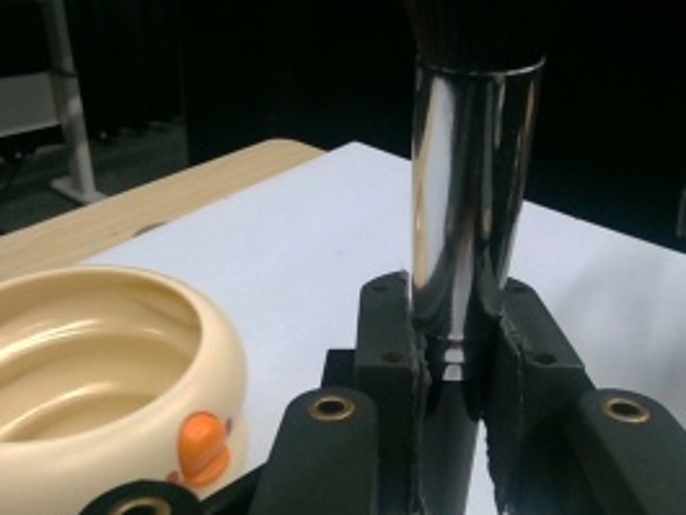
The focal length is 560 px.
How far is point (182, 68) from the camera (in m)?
1.415
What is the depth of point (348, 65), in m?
1.181
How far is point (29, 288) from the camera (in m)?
0.191
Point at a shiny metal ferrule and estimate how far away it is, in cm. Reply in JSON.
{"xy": [475, 107], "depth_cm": 6.6}
